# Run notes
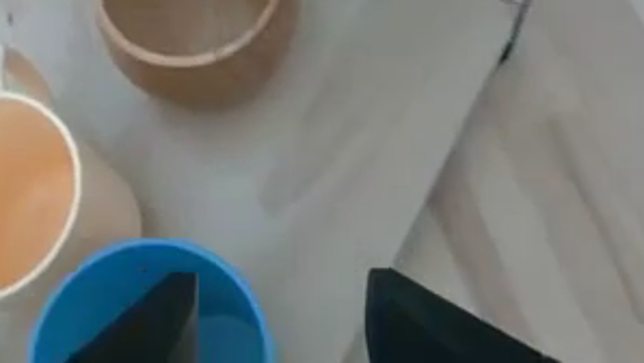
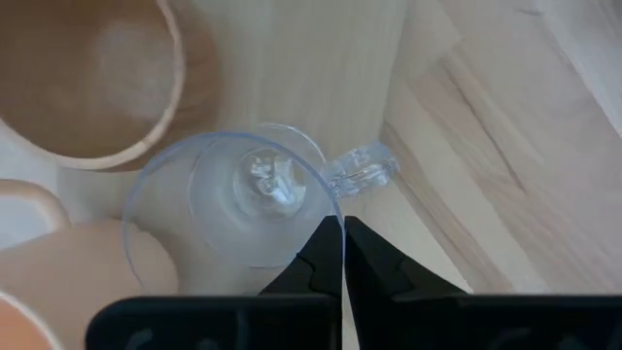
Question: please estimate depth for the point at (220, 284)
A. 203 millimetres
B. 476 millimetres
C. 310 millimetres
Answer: A

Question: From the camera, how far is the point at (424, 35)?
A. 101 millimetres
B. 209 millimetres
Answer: B

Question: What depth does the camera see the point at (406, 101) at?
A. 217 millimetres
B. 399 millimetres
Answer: A

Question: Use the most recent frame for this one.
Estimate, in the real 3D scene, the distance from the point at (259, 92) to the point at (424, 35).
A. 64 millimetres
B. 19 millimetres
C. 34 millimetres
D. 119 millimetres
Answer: D

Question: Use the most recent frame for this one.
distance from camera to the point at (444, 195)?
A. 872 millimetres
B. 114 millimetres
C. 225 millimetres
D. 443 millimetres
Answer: C

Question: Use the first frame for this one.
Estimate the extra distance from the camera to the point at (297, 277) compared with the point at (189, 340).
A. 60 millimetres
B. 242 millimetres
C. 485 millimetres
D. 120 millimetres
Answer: B

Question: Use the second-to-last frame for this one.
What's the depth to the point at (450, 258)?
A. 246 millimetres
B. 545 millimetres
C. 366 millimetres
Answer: C

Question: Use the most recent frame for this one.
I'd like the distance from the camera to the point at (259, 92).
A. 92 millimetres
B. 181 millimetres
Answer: B

